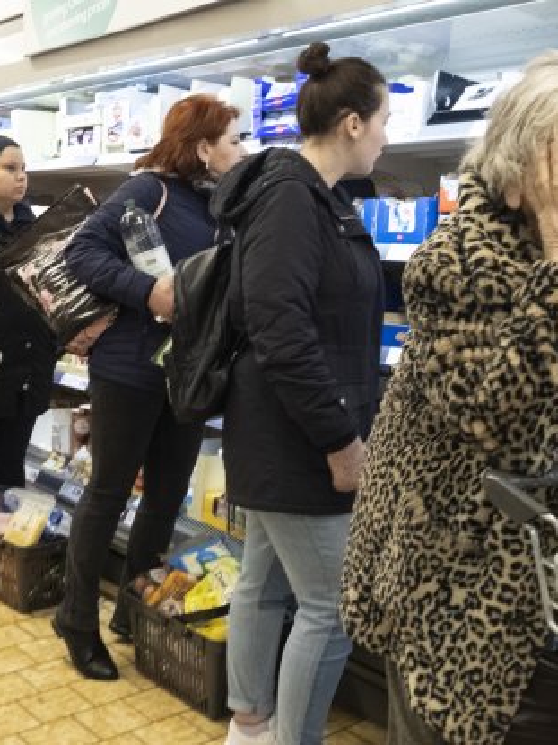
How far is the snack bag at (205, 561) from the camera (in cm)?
303.1
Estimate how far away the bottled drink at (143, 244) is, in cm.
269.5
